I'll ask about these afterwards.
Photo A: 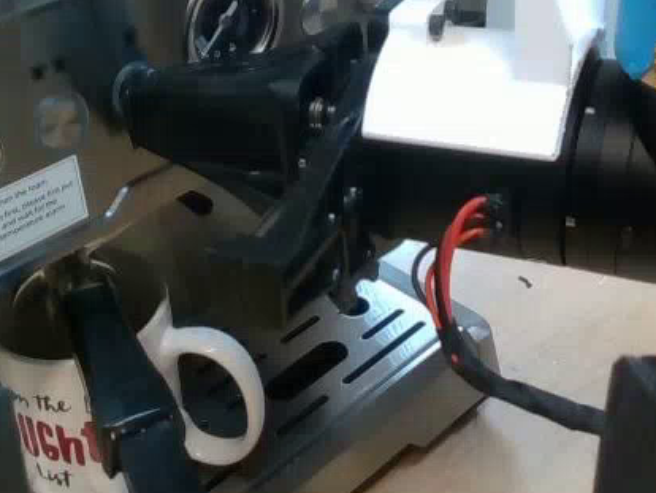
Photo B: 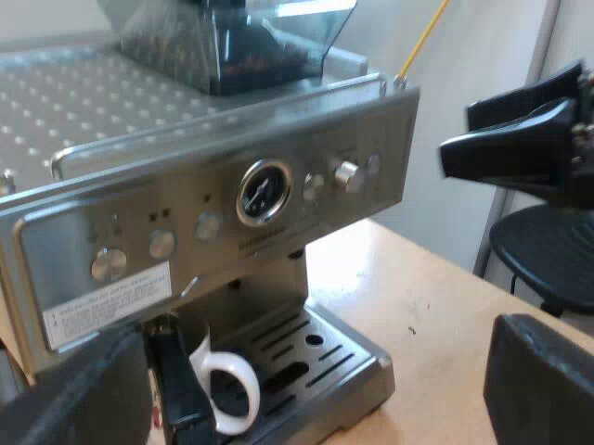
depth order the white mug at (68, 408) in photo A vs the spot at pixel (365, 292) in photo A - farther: spot at pixel (365, 292) in photo A
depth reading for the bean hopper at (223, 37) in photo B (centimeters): 35
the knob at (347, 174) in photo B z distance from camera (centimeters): 38
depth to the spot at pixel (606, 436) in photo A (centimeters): 12
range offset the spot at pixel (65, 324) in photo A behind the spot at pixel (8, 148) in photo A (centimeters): 5
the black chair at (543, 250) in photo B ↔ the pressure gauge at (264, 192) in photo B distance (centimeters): 100
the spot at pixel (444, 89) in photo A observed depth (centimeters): 24
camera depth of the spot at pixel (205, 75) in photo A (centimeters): 29
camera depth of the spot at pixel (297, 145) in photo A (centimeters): 27
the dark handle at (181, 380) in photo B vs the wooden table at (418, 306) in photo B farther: wooden table
